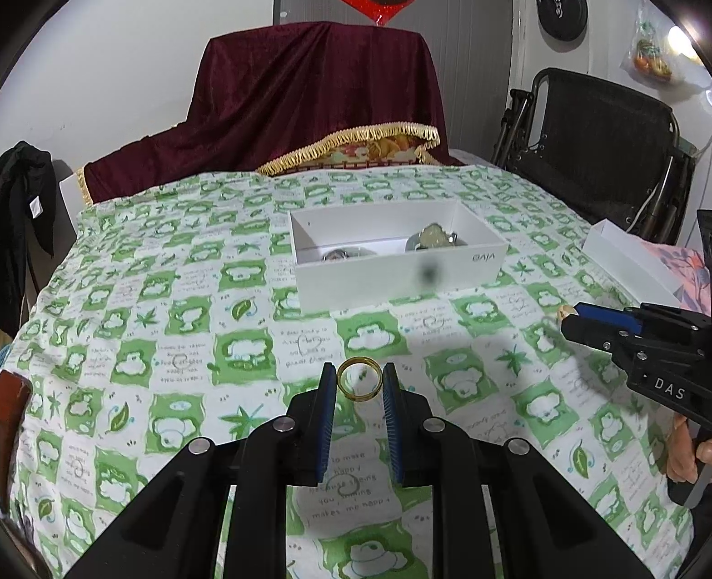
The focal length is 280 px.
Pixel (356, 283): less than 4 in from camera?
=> no
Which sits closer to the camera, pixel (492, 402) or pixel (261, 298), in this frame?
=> pixel (492, 402)
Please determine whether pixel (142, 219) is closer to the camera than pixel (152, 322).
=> no
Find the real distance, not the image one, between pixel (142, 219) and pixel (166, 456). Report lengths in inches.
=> 16.5
